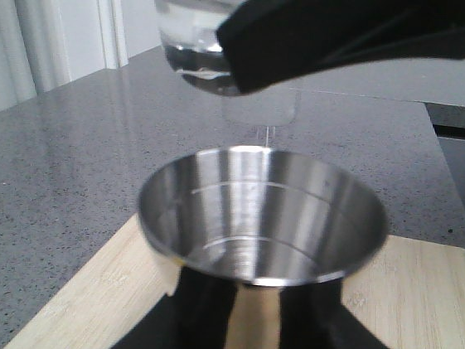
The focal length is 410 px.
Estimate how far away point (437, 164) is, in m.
0.51
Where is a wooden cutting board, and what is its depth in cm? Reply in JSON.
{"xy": [418, 296], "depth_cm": 28.2}
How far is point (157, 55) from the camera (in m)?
0.97
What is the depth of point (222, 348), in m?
0.07
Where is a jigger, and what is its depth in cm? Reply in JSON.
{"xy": [262, 228], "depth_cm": 9.9}
